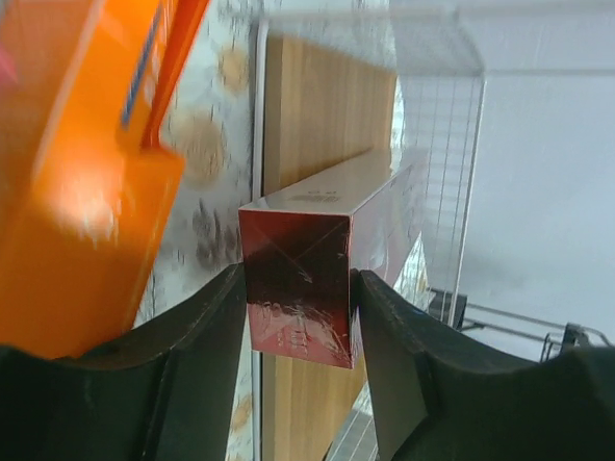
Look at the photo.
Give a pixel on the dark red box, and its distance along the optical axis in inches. column 324, row 209, 5 inches
